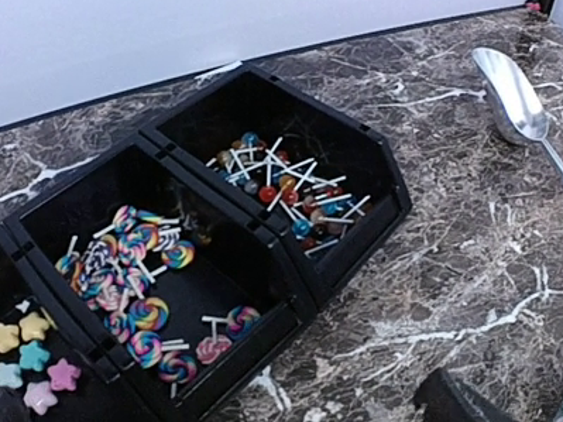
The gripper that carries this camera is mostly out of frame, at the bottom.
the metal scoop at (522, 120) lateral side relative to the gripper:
Right
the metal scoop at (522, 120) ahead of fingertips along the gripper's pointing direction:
12.9in
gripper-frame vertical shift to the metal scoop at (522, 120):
1.8in down
